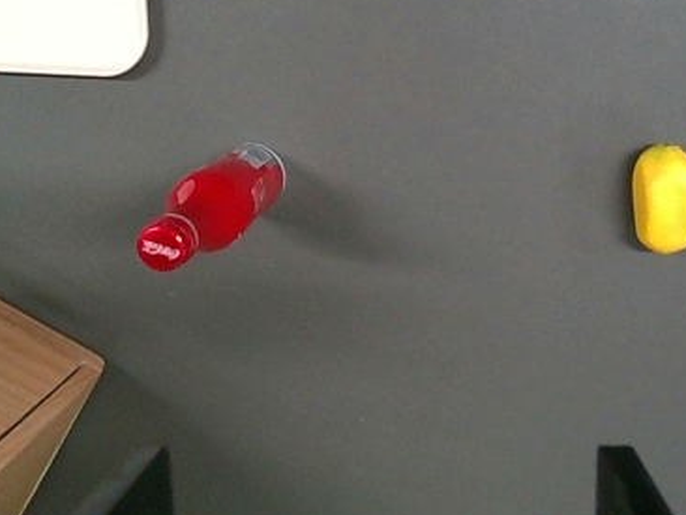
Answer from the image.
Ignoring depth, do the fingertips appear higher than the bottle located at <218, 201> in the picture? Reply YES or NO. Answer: NO
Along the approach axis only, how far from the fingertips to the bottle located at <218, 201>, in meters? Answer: 0.289 meters
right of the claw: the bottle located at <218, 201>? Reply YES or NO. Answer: NO
